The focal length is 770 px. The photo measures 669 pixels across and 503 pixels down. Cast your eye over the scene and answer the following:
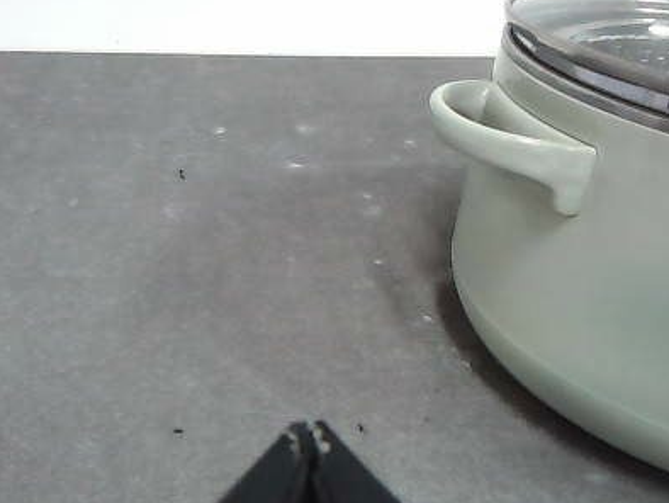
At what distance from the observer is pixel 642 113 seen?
242mm

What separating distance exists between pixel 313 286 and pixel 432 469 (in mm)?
136

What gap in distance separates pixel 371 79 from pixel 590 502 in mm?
514

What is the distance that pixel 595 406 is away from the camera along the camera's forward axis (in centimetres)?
28.0

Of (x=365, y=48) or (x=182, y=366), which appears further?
(x=365, y=48)

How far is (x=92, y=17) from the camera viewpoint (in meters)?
0.74

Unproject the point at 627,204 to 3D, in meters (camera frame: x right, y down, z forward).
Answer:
(0.093, -0.015, 0.250)

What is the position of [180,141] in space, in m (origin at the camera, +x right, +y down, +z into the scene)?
(-0.112, -0.080, 0.562)

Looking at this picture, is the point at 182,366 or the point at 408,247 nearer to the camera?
the point at 182,366

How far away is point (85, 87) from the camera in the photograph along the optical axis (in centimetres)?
65.4

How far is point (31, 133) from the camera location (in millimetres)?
557

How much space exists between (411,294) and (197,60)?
0.44 meters

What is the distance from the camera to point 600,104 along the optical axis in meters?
0.25

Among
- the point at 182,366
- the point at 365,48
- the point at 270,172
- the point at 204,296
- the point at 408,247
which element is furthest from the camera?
the point at 365,48

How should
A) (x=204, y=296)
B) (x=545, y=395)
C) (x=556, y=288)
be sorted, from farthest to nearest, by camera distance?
(x=204, y=296), (x=545, y=395), (x=556, y=288)

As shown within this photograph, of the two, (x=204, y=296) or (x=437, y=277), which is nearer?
(x=204, y=296)

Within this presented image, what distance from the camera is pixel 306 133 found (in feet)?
1.95

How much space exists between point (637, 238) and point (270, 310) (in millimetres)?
184

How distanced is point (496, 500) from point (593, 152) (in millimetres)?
128

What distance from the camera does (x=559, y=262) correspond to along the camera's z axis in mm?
275

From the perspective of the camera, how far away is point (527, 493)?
28.3 centimetres

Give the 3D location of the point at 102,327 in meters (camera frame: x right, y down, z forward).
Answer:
(-0.108, 0.035, 0.355)

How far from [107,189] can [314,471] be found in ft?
1.34
